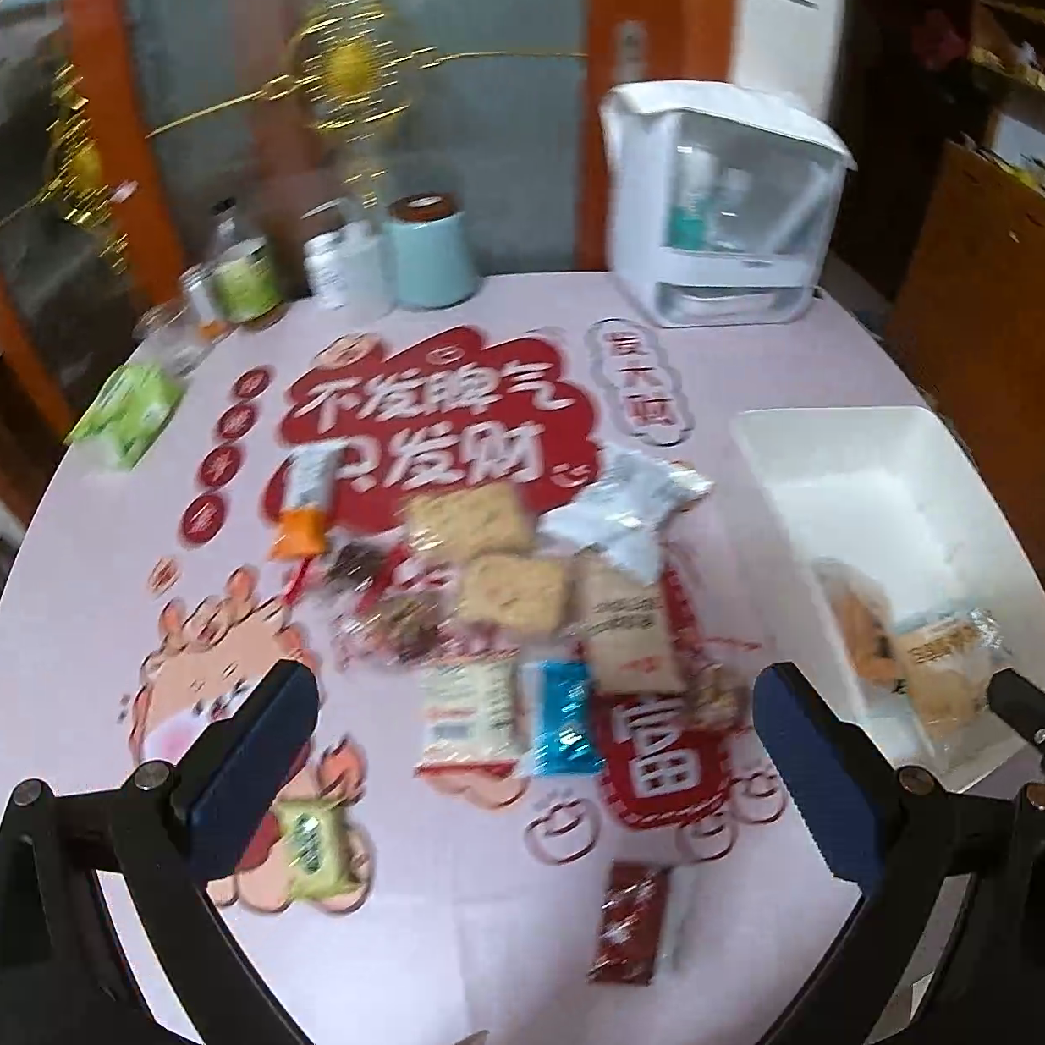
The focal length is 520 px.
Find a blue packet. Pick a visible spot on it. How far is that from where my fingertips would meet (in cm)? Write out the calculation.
Where the fingertips would meet: at (527, 654), depth ≈ 13.1 cm
Blue packet: at (563, 716), depth ≈ 30.7 cm
Ahead = object depth - fingertip depth = 30.7 - 13.1 = 17.6 cm
Right of the fingertips ≈ 2.2 cm
Down from the fingertips ≈ 8.8 cm
Straight-line distance = √(ahead² + right² + down²) = √(17.6² + 2.2² + 8.8²) = 19.8 cm
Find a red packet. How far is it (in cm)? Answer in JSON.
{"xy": [627, 919], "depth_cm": 24.0}
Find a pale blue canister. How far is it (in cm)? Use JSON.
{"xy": [432, 250], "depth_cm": 56.2}
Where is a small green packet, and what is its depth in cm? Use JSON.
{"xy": [314, 847], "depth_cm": 25.6}
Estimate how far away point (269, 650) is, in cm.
35.4
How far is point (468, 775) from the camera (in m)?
0.30
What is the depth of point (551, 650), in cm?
35.8
